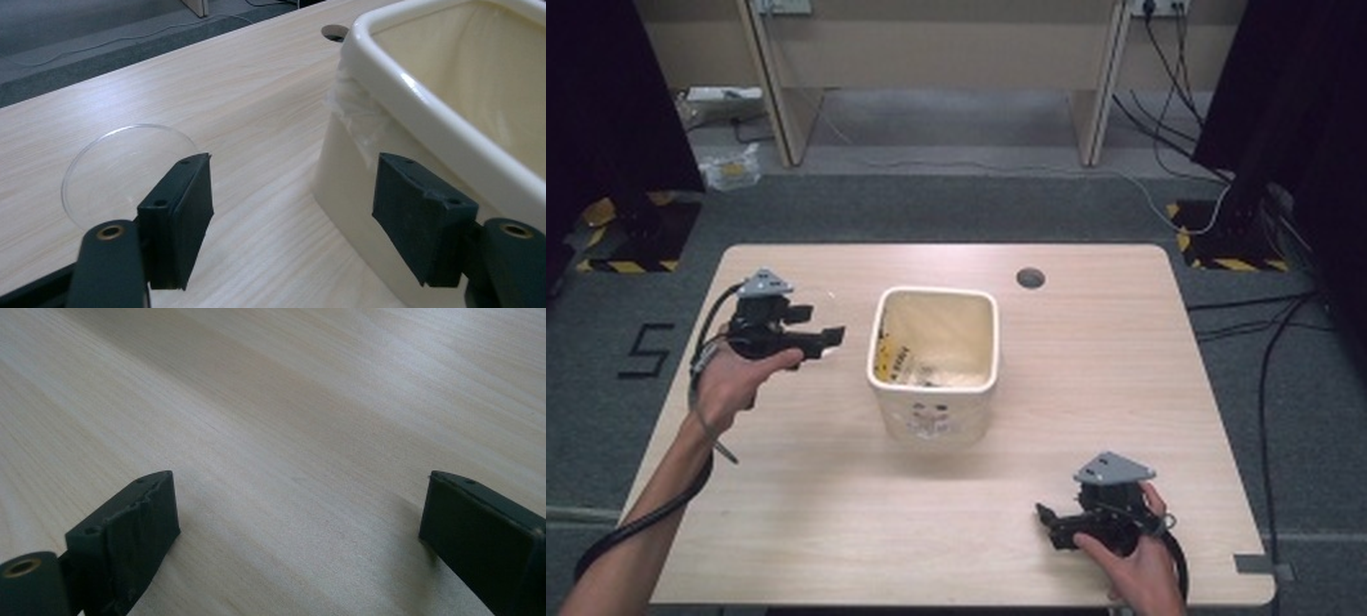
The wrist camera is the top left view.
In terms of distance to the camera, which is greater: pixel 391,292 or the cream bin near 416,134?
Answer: Pixel 391,292 is further.
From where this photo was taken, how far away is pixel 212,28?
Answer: 159.1 centimeters or so.
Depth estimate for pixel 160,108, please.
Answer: The camera is 30.9 centimeters from pixel 160,108.
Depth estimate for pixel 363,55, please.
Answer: Depth: 13.4 centimeters.
